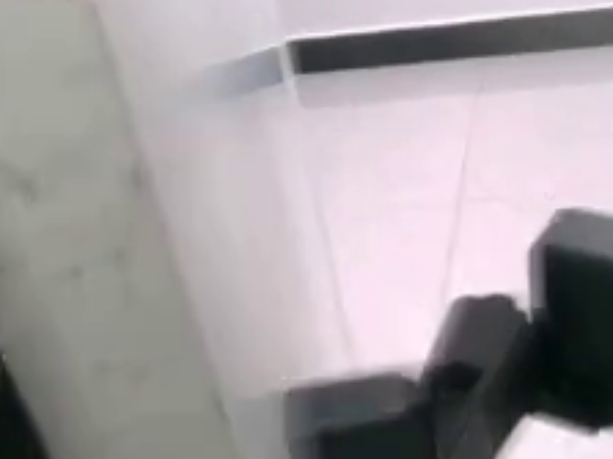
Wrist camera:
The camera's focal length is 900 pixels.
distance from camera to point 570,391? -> The camera sees point 570,391 at a depth of 20 centimetres.
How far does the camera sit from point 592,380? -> Relative to the camera, point 592,380 sits at a depth of 20 centimetres.
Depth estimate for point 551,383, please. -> Point 551,383 is at a depth of 20 centimetres.
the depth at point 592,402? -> The estimated depth of point 592,402 from the camera is 20 centimetres.
